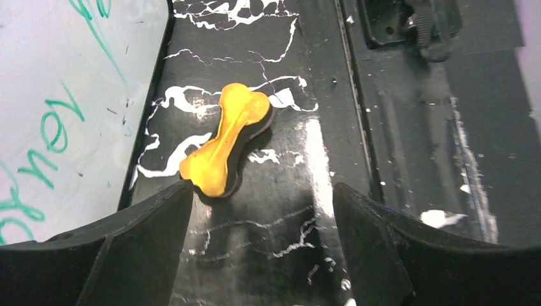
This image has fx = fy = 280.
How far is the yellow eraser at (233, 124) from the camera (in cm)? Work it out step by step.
Physical size: about 7.0 cm
Opposite edges: (199, 187), (253, 91)
Size in pixels = sqrt((253 - 199)^2 + (187 - 91)^2) = 110 px
Depth = focal length * physical size / size in pixels = 280 * 7.0 / 110 = 17.8 cm
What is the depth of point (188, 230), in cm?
18.9
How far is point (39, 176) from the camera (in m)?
0.13
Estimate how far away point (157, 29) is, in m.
0.20
